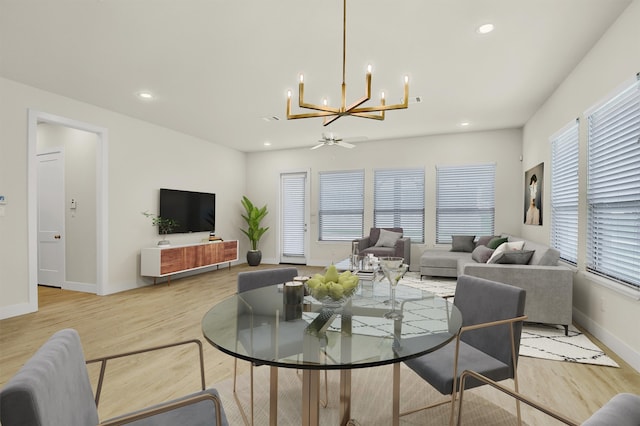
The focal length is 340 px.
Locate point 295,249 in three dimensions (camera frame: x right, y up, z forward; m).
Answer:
(-0.58, -0.86, 7.91)

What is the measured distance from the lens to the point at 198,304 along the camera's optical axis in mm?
4320

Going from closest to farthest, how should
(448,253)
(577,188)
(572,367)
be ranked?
(572,367) → (577,188) → (448,253)

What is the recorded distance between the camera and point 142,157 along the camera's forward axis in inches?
218

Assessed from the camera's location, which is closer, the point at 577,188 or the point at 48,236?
the point at 577,188

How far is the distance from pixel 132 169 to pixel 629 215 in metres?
6.07

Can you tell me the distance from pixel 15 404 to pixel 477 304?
1895 millimetres

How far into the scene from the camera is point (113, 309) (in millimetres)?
4117

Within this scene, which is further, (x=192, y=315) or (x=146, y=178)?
(x=146, y=178)

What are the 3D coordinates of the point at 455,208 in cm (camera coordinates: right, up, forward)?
(264, 9, 656)

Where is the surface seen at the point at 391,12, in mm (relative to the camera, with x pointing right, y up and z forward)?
(554, 1553, 2609)

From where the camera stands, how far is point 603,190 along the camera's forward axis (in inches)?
117

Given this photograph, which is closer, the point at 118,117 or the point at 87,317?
the point at 87,317

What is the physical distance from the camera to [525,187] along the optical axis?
18.8 feet

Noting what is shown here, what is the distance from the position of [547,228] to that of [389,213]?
9.89 feet

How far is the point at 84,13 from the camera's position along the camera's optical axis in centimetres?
265

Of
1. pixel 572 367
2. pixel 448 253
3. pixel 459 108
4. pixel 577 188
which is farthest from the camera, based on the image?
pixel 448 253

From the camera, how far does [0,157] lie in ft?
12.3

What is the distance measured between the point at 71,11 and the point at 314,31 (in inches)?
75.1

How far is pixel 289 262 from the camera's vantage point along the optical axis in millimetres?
7930

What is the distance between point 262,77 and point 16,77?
2771mm

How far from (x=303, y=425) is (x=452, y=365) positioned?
2.41 ft

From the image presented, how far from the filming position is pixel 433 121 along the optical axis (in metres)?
5.64
